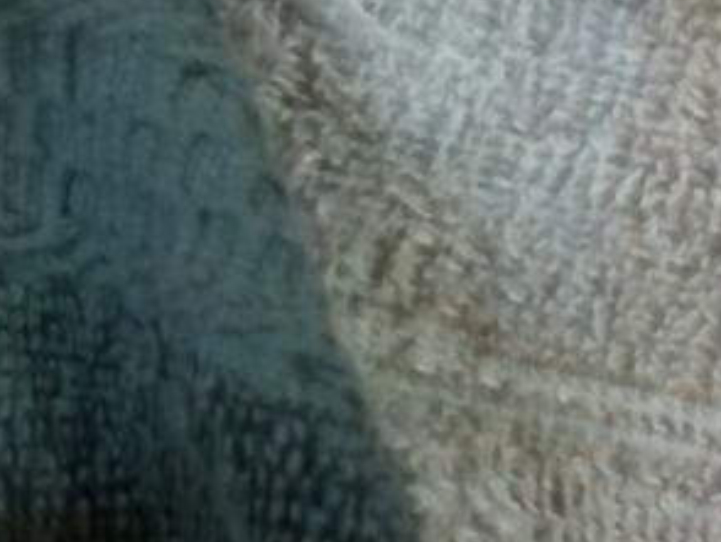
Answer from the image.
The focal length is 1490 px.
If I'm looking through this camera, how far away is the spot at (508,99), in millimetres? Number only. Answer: 144
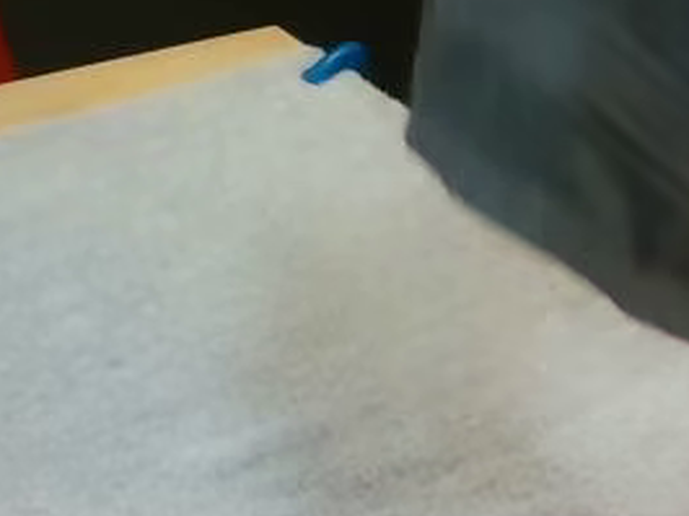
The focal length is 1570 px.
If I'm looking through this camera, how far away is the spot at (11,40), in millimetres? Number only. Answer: 1191
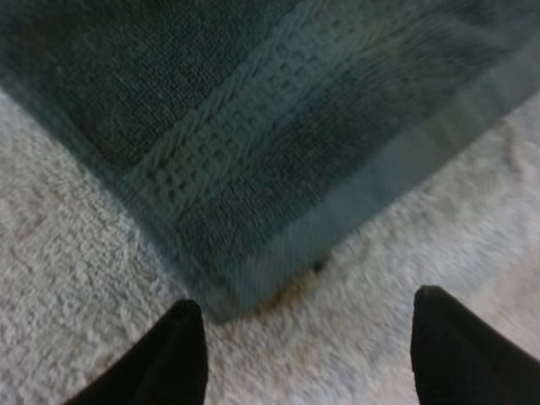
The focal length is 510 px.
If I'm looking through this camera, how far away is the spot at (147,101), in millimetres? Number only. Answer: 172
